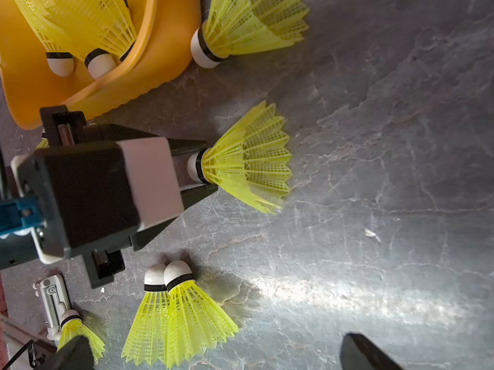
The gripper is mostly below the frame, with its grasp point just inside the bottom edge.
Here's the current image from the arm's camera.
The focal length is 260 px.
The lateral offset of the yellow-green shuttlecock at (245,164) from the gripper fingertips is 0.02 m to the right.
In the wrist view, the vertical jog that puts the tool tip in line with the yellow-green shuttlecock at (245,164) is 0.03 m up.
